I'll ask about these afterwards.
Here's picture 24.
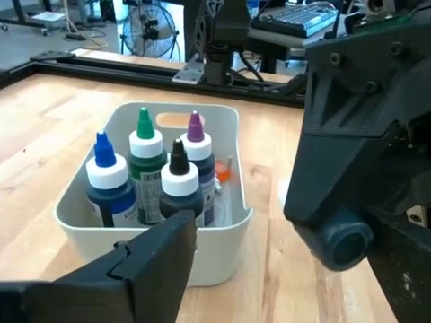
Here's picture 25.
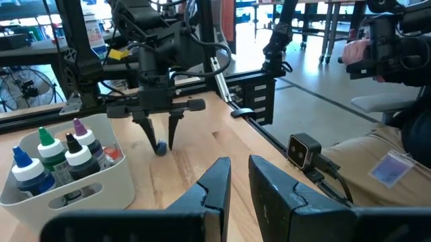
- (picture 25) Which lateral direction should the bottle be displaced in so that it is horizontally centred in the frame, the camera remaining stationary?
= right
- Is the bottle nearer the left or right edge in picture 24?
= left
